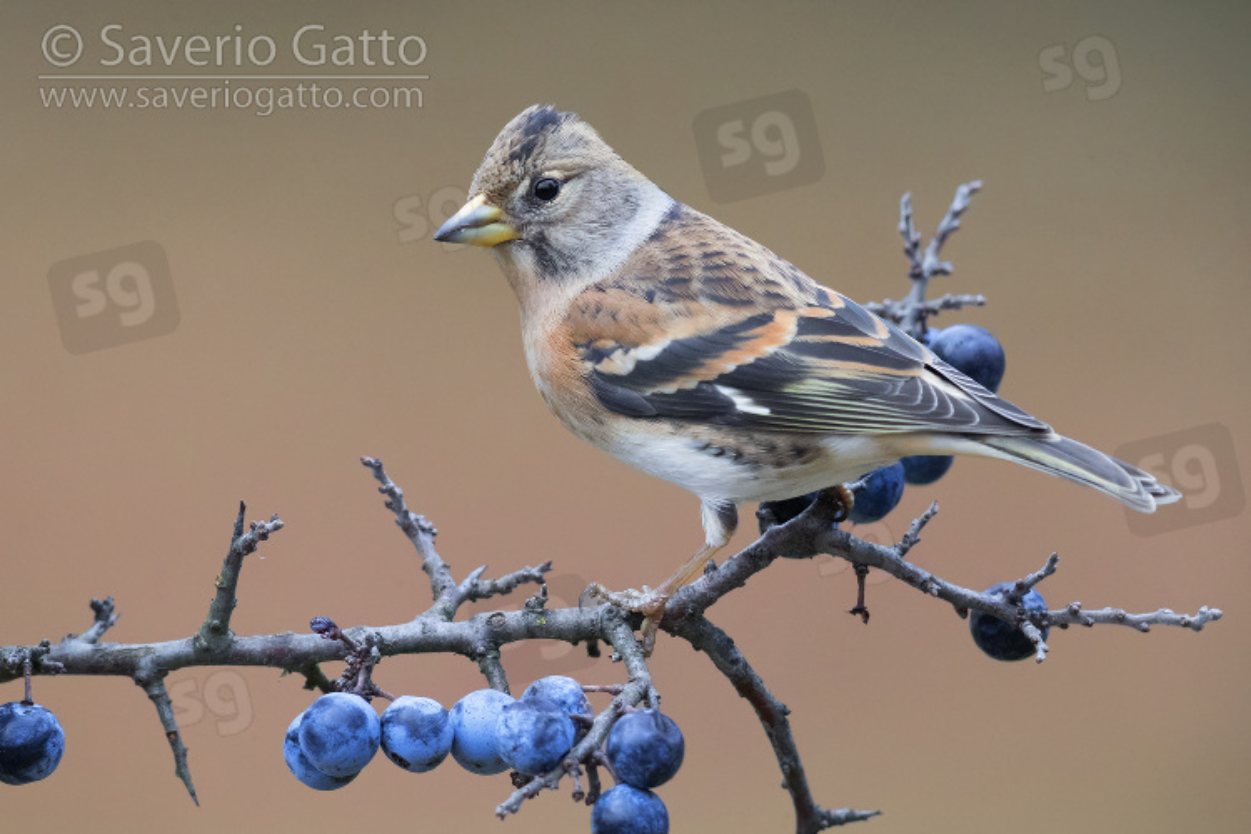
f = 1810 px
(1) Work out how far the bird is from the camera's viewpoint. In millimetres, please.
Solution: 338 mm.
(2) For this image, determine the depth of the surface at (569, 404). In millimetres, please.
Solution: 345 mm.
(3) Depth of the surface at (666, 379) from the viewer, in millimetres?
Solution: 337 mm.
